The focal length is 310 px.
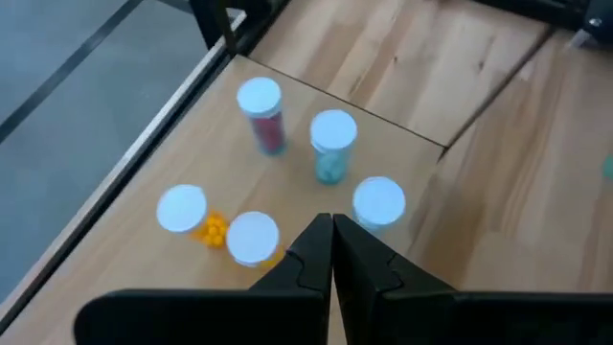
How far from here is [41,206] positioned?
44.40 inches

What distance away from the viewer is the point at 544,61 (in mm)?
316

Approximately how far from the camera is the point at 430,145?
0.235m

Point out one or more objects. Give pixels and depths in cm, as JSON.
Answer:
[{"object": "shelf", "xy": [286, 187], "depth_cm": 22.6}]

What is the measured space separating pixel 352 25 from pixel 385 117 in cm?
12.4

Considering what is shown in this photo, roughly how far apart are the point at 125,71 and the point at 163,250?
56.33 inches

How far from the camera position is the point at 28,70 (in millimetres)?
1396

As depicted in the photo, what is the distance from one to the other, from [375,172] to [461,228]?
9.4 centimetres

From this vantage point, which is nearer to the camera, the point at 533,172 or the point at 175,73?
the point at 533,172

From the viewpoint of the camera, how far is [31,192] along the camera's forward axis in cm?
115.1

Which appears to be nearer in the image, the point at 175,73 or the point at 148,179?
the point at 148,179

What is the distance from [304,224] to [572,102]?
29.1cm

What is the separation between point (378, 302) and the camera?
6.1 cm

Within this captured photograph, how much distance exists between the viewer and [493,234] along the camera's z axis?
0.253 metres

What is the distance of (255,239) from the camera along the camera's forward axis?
154 mm

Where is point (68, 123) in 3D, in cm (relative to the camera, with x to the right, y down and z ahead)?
(-98.7, -21.3, 126.2)

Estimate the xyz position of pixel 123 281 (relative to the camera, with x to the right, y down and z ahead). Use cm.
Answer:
(-12.3, 7.0, 20.3)

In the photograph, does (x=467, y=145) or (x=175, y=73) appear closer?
(x=467, y=145)
